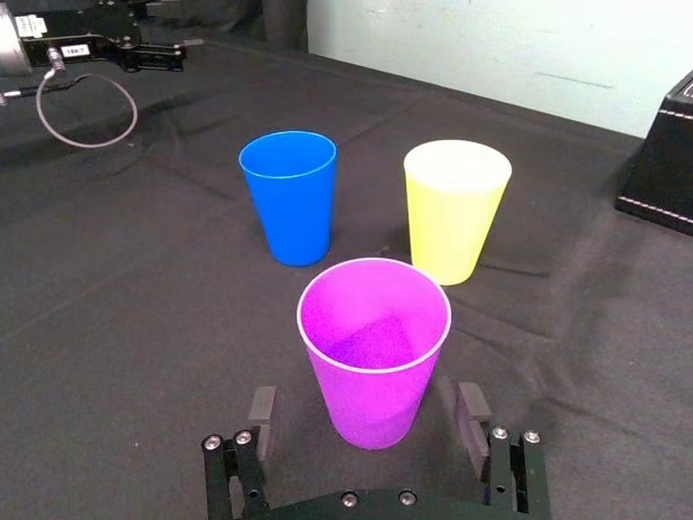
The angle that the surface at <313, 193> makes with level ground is 83 deg.
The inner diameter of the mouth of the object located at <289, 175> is 6cm.
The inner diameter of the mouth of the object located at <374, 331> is 6cm.
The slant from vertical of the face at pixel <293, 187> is 7 deg.
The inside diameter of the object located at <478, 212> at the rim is 6cm.
